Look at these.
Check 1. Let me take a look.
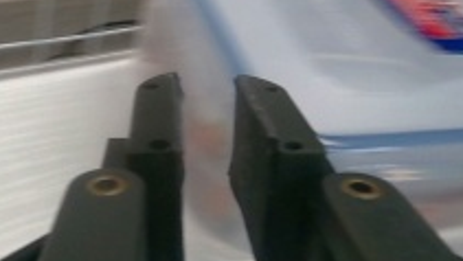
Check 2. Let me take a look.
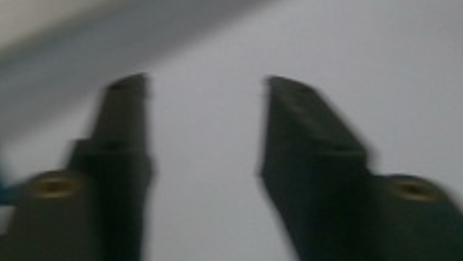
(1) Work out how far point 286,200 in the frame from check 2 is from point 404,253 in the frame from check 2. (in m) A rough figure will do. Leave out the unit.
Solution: 0.03
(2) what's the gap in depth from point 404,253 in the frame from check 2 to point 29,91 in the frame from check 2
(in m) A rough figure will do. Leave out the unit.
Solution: 0.16
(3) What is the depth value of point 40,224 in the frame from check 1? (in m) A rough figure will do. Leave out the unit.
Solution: 0.35
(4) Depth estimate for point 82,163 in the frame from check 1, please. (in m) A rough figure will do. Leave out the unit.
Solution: 0.40
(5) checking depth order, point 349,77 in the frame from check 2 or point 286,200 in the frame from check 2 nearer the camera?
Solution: point 286,200 in the frame from check 2
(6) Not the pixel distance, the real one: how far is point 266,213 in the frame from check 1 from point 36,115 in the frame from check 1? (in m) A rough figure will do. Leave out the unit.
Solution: 0.38
